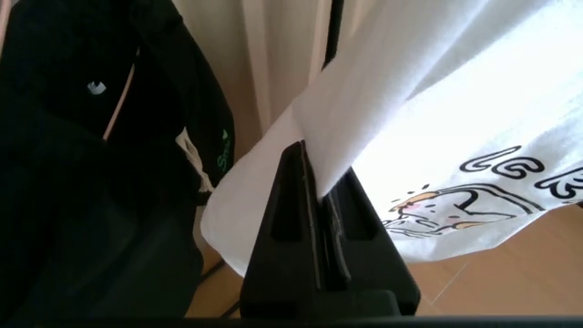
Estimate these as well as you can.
The camera is separated from the surface at (155, 24) by 35.4 centimetres.
The actual distance between the surface at (63, 265) and the surface at (155, 24) is close to 28.0 centimetres.
Of the surface at (133, 294) and the surface at (63, 265), the one farther from the camera is the surface at (133, 294).
